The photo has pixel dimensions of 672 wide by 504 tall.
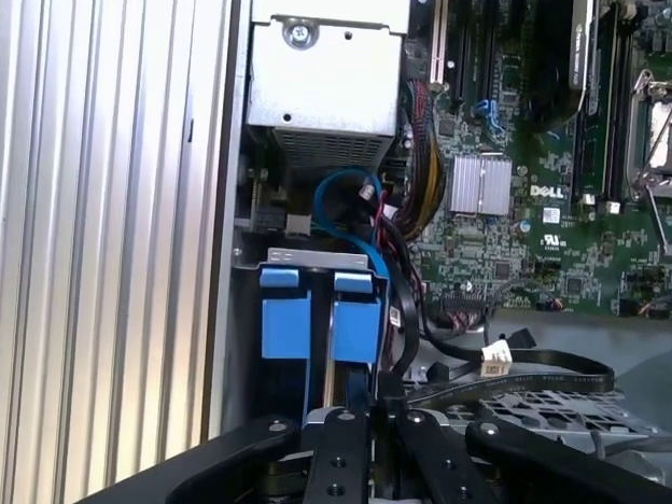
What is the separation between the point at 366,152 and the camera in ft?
0.682

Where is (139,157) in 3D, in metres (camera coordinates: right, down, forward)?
(-0.157, -0.075, 0.339)

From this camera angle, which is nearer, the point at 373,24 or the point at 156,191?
the point at 373,24

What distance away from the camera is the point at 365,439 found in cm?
10.3

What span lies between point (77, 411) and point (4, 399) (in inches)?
2.26

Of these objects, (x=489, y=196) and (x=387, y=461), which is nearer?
(x=387, y=461)

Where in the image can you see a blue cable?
(320, 200)

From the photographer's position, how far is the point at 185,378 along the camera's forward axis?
0.339m

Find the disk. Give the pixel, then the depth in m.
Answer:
[353, 331], 0.188 m

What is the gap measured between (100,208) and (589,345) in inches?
16.04

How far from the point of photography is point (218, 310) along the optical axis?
176 millimetres

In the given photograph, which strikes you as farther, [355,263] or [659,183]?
[659,183]

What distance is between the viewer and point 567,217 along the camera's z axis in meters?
0.327

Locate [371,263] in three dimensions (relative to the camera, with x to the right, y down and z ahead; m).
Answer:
(0.019, 0.006, 0.233)

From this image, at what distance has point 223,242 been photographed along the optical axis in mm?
175

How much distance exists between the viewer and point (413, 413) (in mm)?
120

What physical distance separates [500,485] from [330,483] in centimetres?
4.4

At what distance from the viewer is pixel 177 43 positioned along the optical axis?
34.2 cm

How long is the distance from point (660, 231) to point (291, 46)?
285 mm
